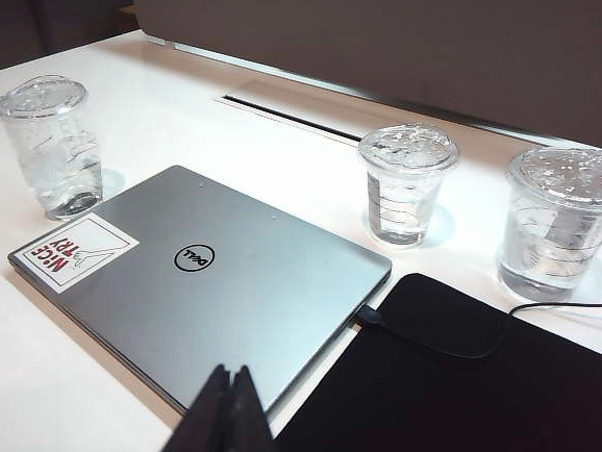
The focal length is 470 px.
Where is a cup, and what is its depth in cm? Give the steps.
Pixel: (49, 145)
Edges: (19, 164), (88, 129)
Span in pixels = √((88 − 19)² + (164 − 129)²) = 77 px
Physical span ≈ 8.1 cm
Depth = focal length × physical span ÷ span in pixels = 470 × 8.1 ÷ 77 = 49.4 cm
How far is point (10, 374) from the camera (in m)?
0.39
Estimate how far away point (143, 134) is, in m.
0.75
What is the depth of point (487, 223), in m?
0.53
